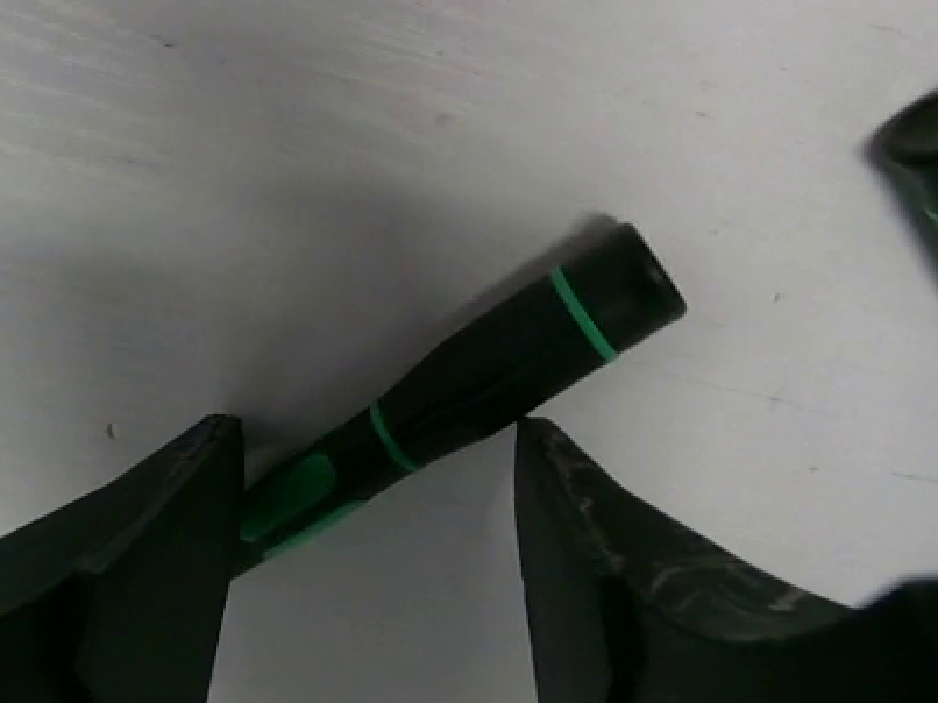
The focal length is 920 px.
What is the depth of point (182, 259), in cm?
13.4
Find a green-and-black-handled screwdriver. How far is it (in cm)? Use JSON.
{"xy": [603, 299], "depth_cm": 13.2}
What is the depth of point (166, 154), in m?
0.126
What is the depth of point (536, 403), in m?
0.142
